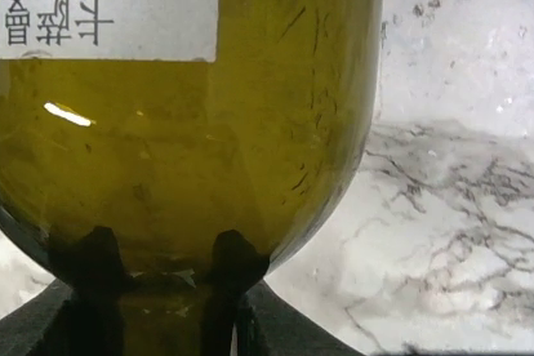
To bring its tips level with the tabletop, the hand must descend 14cm.
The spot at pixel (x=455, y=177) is 0cm above the tabletop.
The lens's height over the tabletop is 27cm.
